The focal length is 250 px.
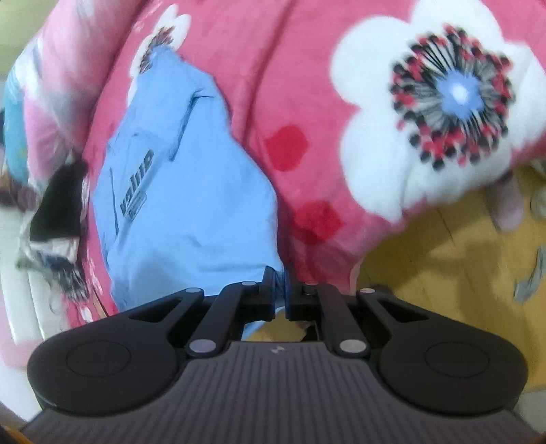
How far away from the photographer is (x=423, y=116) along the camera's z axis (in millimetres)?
175

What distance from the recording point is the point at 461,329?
53mm

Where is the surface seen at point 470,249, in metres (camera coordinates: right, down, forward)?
(0.549, 0.097, 0.540)

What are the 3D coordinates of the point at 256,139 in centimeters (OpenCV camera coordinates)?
(-1.8, -8.4, 27.1)

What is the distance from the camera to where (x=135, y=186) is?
1.365ft

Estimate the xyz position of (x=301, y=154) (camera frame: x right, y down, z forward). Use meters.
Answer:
(0.028, -0.059, 0.240)

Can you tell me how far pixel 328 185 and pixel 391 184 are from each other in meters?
0.057

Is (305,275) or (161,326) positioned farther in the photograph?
(305,275)

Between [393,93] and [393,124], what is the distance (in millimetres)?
29

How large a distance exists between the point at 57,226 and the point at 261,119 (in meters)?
0.752

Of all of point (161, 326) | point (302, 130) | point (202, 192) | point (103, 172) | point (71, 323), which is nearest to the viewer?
point (161, 326)

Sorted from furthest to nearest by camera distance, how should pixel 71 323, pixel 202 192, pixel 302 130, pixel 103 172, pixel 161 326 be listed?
1. pixel 71 323
2. pixel 103 172
3. pixel 202 192
4. pixel 302 130
5. pixel 161 326

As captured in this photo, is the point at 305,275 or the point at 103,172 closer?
the point at 305,275

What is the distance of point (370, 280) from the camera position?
711mm

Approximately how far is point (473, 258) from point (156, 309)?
0.762 m

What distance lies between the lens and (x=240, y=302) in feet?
0.276

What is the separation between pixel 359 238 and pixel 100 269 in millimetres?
697

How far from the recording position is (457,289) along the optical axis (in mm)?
559

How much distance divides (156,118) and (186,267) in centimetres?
25.4

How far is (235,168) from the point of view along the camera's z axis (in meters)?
0.274

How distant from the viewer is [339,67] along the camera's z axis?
8.41 inches

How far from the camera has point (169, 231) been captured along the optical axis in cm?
35.2

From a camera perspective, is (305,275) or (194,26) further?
(194,26)
